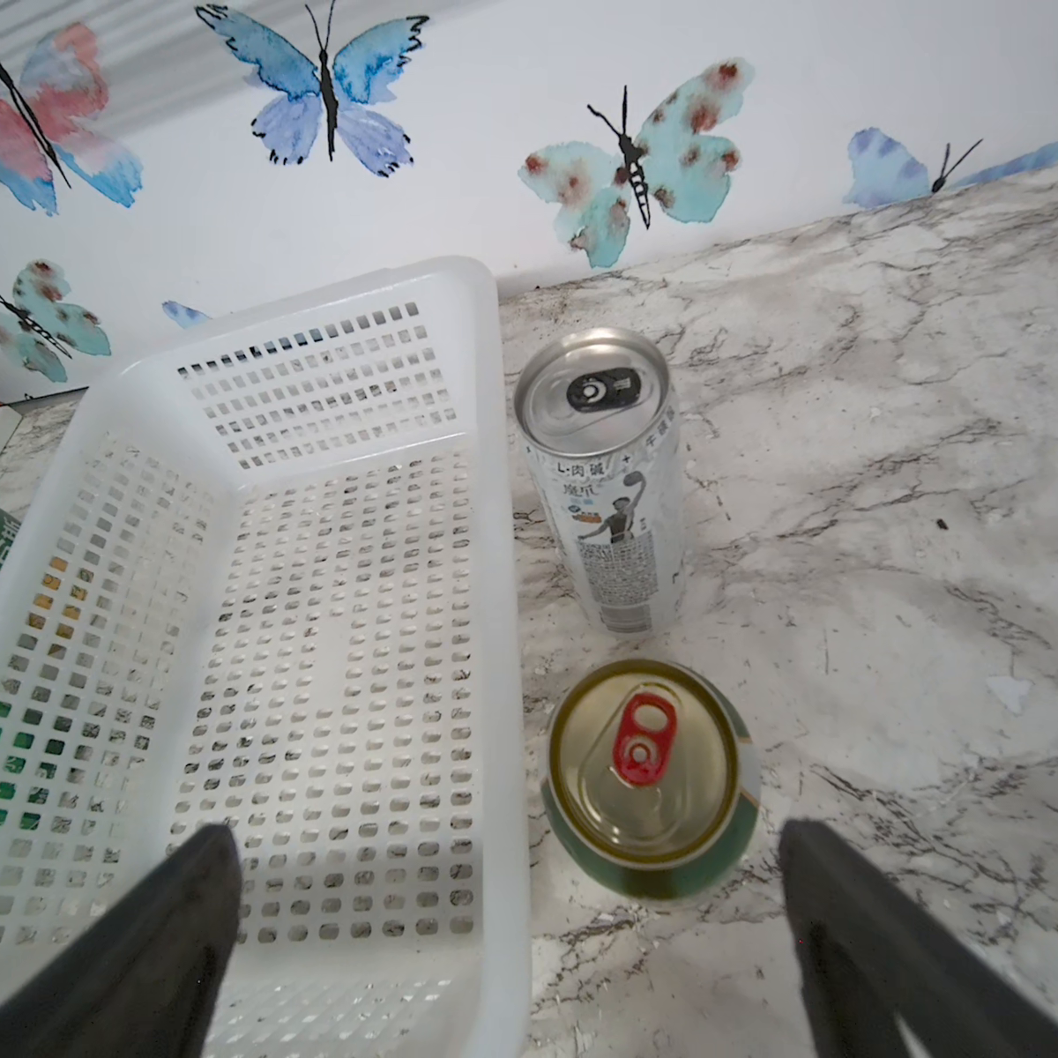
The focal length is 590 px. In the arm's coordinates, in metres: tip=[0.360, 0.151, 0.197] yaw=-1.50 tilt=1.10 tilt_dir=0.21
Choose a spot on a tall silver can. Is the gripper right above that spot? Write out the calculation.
Tall silver can: at (593, 391)
Where the gripper would land: (620, 932)
Gap right in the picture ≈ 0.022 m (measured in the arm's xy plane; from this camera angle, the point appears left of the landing spot)
Gap up in the picture ≈ 0.138 m
Picture right, in the arm's axes = (cos(yaw), sin(yaw)) = (cos(-1.50), sin(-1.50)) = (0.071, -0.997)
Picture up, in the arm's axes = (-sin(yaw), cos(yaw)) = (0.997, 0.071)
Move = gap right × picture right + gap up × picture up = 0.022 × (0.071, -0.997) + 0.138 × (0.997, 0.071) = (0.139, -0.012) m
Target = tip + move = (0.360, 0.151) + (0.139, -0.012) = (0.499, 0.139) m
Length of the move = √(0.139² + (-0.012)²) = 0.140 m
Lined up (within 0.02 m)? 0.140 ≥ 0.02, so no
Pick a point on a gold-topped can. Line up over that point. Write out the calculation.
Gold-topped can: at (652, 777)
Where the gripper would land: (620, 932)
Gap right in the picture ≈ 0.024 m
Gap up in the picture ≈ 0.028 m
Picture right, in the arm's axes = (cos(yaw), sin(yaw)) = (cos(-1.50), sin(-1.50)) = (0.071, -0.997)
Picture up, in the arm's axes = (-sin(yaw), cos(yaw)) = (0.997, 0.071)
Move = gap right × picture right + gap up × picture up = 0.024 × (0.071, -0.997) + 0.028 × (0.997, 0.071) = (0.030, -0.022) m
Target = tip + move = (0.360, 0.151) + (0.030, -0.022) = (0.390, 0.129) m
Length of the move = √(0.030² + (-0.022)²) = 0.037 m
Lined up before the move (within 0.02 m)? 0.037 ≥ 0.02, so no
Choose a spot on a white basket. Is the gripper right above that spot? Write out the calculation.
White basket: at (241, 651)
Where the gripper would land: (620, 932)
Gap right in the picture ≈ -0.211 m
Gap up in the picture ≈ 0.134 m
Picture right, in the arm's axes = (cos(yaw), sin(yaw)) = (cos(-1.50), sin(-1.50)) = (0.071, -0.997)
Picture up, in the arm's axes = (-sin(yaw), cos(yaw)) = (0.997, 0.071)
Move = gap right × picture right + gap up × picture up = -0.211 × (0.071, -0.997) + 0.134 × (0.997, 0.071) = (0.119, 0.220) m
Target = tip + move = (0.360, 0.151) + (0.119, 0.220) = (0.479, 0.371) m
Length of the move = √(0.119² + 0.220²) = 0.250 m
Lined up (within 0.02 m)? 0.250 ≥ 0.02, so no
